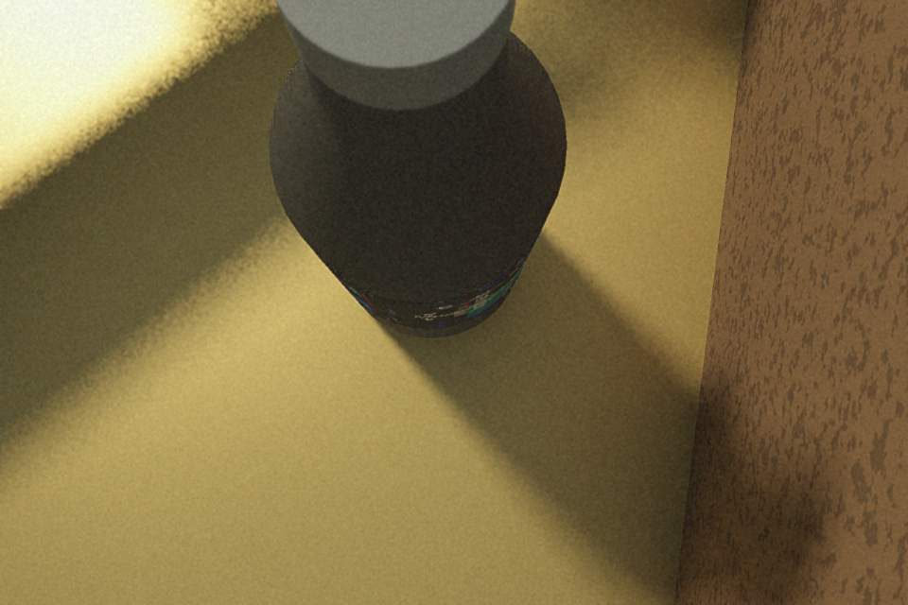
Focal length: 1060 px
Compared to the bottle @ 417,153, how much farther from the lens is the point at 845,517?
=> around 4.9 cm
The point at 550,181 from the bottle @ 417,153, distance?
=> around 5.3 cm
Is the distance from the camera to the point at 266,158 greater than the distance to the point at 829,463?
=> yes
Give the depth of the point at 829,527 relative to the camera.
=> around 21.5 cm
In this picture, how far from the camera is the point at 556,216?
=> around 35.2 cm
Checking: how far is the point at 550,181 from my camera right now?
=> around 20.6 cm
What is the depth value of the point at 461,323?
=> around 30.7 cm
